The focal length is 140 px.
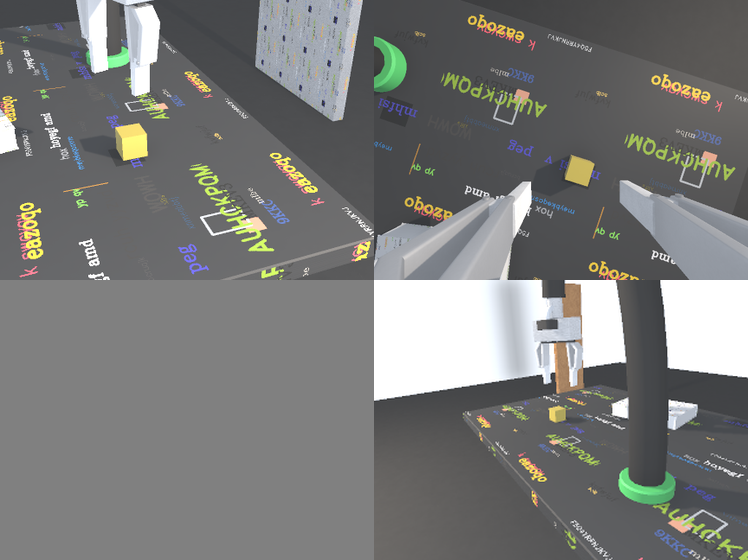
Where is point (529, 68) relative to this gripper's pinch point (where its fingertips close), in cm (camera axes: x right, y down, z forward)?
(-7.1, -18.1, 11.2)

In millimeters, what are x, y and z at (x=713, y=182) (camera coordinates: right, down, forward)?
(264, 73, 250)

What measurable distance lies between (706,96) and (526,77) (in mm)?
318

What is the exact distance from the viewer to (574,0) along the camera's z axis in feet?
3.25

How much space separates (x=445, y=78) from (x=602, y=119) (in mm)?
289

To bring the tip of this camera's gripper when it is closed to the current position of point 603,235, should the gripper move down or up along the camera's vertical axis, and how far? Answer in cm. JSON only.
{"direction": "down", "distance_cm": 11.4}

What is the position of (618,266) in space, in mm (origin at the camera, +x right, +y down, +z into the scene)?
(101, 220, 251)

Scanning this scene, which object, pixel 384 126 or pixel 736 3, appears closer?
pixel 384 126

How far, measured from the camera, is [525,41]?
259 millimetres

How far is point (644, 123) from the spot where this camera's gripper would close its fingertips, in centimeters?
18.9

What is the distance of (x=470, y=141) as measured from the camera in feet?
0.84

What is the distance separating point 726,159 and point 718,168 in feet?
0.07

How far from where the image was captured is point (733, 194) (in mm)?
250

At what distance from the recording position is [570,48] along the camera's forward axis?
25.7cm

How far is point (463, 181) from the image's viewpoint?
25.7 centimetres

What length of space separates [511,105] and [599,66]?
17.1cm

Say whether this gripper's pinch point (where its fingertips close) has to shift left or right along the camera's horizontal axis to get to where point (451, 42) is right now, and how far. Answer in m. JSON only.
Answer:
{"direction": "left", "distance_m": 0.213}

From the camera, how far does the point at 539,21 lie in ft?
3.25

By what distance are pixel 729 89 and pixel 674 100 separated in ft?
0.32

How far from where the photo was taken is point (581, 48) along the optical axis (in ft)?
0.84

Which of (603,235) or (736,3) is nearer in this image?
(603,235)

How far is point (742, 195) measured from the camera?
95.6cm

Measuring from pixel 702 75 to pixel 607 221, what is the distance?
1.26m

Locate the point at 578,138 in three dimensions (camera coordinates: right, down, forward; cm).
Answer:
(3.2, -0.2, 25.5)
